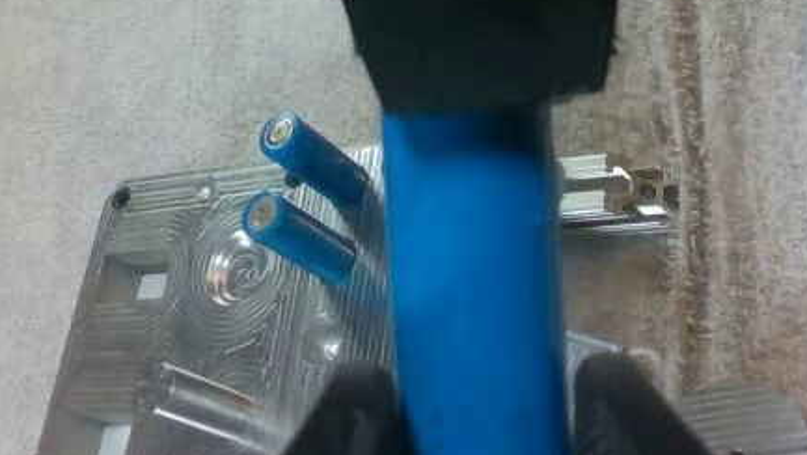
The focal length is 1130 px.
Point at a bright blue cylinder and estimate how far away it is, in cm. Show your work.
Location: (470, 178)
Edge pixels: (394, 323), (557, 314)
Size in pixels = √((557 − 394)² + (323 − 314)²) = 163 px
True size ≈ 1.5 cm
Distance = focal length × true size ÷ size in pixels = 1130 × 1.5 ÷ 163 = 10.4 cm
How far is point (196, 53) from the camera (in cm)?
61.2
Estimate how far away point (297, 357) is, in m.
0.416
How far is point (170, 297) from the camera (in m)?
0.459
